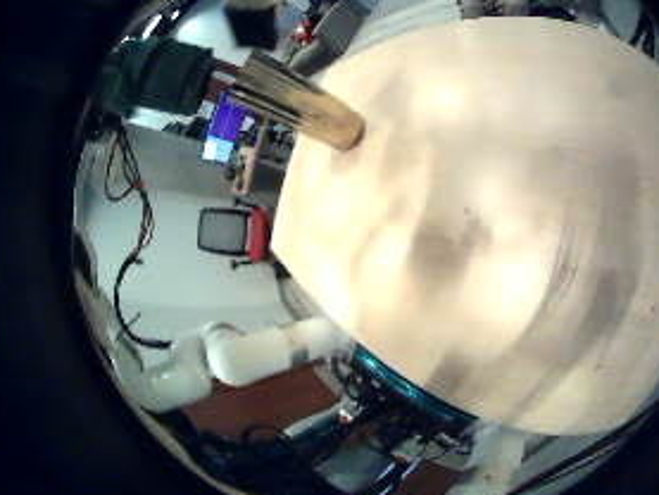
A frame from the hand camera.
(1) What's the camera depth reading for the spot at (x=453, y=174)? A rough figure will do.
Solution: Depth: 20 cm.
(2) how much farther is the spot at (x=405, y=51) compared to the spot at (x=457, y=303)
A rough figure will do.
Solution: Depth difference is 4 cm.
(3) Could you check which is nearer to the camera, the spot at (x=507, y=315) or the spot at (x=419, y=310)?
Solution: That would be the spot at (x=507, y=315).
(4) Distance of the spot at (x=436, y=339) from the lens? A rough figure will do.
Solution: Looks like 23 cm.
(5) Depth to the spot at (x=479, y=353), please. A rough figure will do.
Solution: Approximately 17 cm.
